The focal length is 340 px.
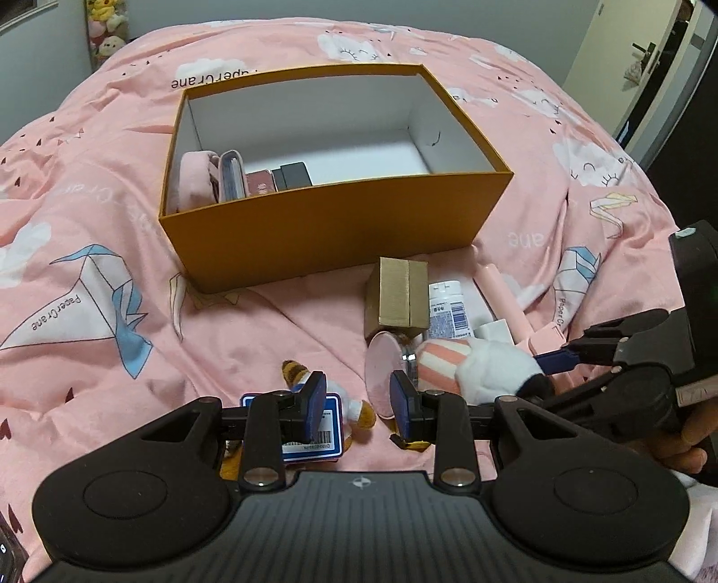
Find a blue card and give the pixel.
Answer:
[332,417]

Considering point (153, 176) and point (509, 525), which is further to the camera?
point (153, 176)

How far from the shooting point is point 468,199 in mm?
273

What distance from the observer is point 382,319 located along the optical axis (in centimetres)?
23.9

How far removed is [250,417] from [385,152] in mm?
384

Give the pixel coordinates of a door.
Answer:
(637, 50)

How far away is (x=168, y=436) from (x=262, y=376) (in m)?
0.16

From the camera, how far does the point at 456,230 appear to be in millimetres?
309

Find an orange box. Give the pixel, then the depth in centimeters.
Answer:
(337, 233), 26.6 centimeters

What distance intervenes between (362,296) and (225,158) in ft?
0.56

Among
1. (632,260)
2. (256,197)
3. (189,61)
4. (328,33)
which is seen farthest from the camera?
(328,33)

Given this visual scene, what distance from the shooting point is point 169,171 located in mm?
216

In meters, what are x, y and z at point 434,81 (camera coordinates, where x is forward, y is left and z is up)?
(0.317, -0.081, 0.252)

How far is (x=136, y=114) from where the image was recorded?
0.33 m

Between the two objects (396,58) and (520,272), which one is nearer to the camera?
(520,272)

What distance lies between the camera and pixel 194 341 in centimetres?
22.5

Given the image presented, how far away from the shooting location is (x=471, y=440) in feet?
0.23

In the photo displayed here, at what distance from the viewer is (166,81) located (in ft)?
1.30

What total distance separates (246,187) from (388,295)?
140mm

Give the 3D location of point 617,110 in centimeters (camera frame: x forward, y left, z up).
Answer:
(129.4, -151.4, 113.8)
